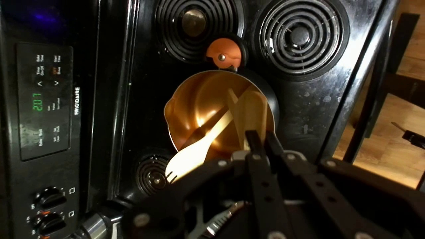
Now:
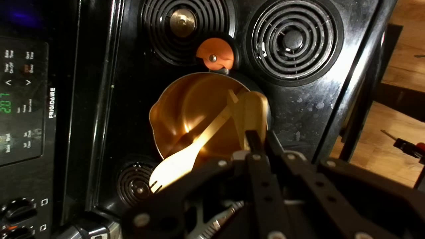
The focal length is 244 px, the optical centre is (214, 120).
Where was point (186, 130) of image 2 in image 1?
[198, 124]
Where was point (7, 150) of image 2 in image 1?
[40, 144]
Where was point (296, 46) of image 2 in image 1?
[302, 42]
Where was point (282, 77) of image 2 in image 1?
[289, 72]
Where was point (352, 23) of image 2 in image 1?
[357, 18]
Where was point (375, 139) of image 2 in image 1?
[390, 131]
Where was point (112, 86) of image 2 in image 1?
[129, 84]
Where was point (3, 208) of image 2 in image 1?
[37, 195]
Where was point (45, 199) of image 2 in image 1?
[73, 188]
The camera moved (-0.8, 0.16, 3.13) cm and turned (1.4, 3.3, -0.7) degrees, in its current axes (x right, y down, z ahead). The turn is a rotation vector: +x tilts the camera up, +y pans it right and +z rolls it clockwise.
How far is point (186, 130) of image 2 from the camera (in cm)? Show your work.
Same point in image 1: (198, 124)
Lens distortion: small
With the camera's turn undone = (198, 124) rotated by (-1.4, -3.3, 0.7) degrees = (184, 130)
Disparity in x = 184 - 186 = -2 px, too small to triangulate
Depth ≈ 60.1 cm
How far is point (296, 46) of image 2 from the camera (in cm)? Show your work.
Same point in image 1: (302, 42)
Lens distortion: small
With the camera's turn undone = (302, 42) rotated by (-1.4, -3.3, 0.7) degrees = (287, 51)
Disparity in x = 287 - 296 = -9 px, too small to triangulate
Depth ≈ 48.4 cm
